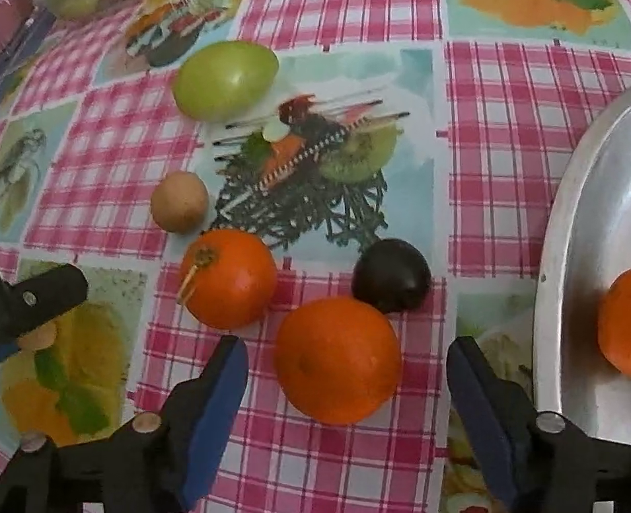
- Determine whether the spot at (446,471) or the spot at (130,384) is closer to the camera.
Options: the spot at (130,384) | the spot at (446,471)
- the spot at (446,471)
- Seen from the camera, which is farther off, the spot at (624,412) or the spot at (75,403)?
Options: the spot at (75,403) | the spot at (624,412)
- the spot at (75,403)
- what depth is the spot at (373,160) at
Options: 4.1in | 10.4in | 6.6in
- 6.6in
